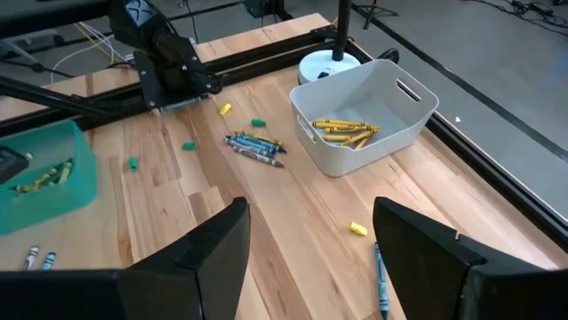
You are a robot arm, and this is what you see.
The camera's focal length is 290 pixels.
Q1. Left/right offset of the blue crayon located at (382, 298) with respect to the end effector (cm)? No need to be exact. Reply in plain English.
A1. To line the gripper up with the blue crayon located at (382, 298), it needs to move 10 cm right.

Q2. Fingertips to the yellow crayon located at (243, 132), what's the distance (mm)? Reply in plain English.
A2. Measured from the fingertips, the yellow crayon located at (243, 132) is 401 mm away.

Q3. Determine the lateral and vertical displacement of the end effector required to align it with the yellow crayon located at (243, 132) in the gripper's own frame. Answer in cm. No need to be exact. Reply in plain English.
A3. To center the yellow crayon located at (243, 132) on the tool axis, the gripper moves 9 cm left and 8 cm down.

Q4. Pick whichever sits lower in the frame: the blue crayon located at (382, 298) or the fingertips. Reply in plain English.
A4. The blue crayon located at (382, 298) is lower in the frame.

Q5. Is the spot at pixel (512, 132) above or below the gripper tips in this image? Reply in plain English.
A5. The spot at pixel (512, 132) appears above the gripper tips in the image.

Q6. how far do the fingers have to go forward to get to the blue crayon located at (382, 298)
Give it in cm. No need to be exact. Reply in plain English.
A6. The forward offset of the blue crayon located at (382, 298) from the gripper's fingertips along the gripper's axis is 16 cm.

